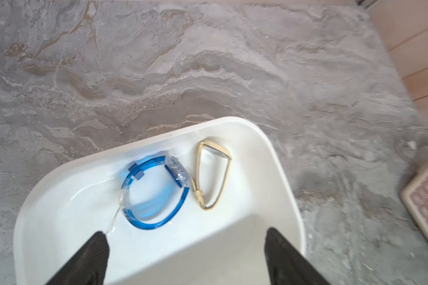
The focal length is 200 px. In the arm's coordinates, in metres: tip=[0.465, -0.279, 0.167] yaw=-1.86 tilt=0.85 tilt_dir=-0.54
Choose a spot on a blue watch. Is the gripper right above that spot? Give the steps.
Blue watch: at (177, 174)
Where the gripper would land: (151, 217)
Error right in the image ≈ 0.021 m
Error up in the image ≈ 0.040 m
Image right, in the arm's axes = (cos(yaw), sin(yaw)) = (cos(-1.86), sin(-1.86)) = (-0.285, -0.958)
Image up, in the arm's axes = (-sin(yaw), cos(yaw)) = (0.958, -0.285)
Move = error right × image right + error up × image up = 0.021 × (-0.285, -0.958) + 0.040 × (0.958, -0.285) = (0.032, -0.032) m
Goal = tip + move = (0.465, -0.279) + (0.032, -0.032) = (0.497, -0.311) m
Length of the move = √(0.032² + (-0.032)²) = 0.045 m
Lined up (within 0.02 m)? 0.045 ≥ 0.02, so no
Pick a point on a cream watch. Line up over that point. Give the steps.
Cream watch: at (215, 151)
Where the gripper would land: (151, 217)
Error right in the image ≈ 0.067 m
Error up in the image ≈ 0.066 m
Image right, in the arm's axes = (cos(yaw), sin(yaw)) = (cos(-1.86), sin(-1.86)) = (-0.285, -0.958)
Image up, in the arm's axes = (-sin(yaw), cos(yaw)) = (0.958, -0.285)
Move = error right × image right + error up × image up = 0.067 × (-0.285, -0.958) + 0.066 × (0.958, -0.285) = (0.044, -0.083) m
Goal = tip + move = (0.465, -0.279) + (0.044, -0.083) = (0.509, -0.362) m
Length of the move = √(0.044² + (-0.083)²) = 0.094 m
Already lined up (within 0.02 m)? 0.094 ≥ 0.02, so no
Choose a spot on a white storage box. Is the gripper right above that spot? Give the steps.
White storage box: at (262, 188)
Where the gripper would land: (151, 217)
Error right in the image ≈ 0.119 m
Error up in the image ≈ 0.027 m
Image right, in the arm's axes = (cos(yaw), sin(yaw)) = (cos(-1.86), sin(-1.86)) = (-0.285, -0.958)
Image up, in the arm's axes = (-sin(yaw), cos(yaw)) = (0.958, -0.285)
Move = error right × image right + error up × image up = 0.119 × (-0.285, -0.958) + 0.027 × (0.958, -0.285) = (-0.008, -0.122) m
Goal = tip + move = (0.465, -0.279) + (-0.008, -0.122) = (0.457, -0.401) m
Length of the move = √((-0.008)² + (-0.122)²) = 0.122 m
Lined up (within 0.02 m)? 0.122 ≥ 0.02, so no
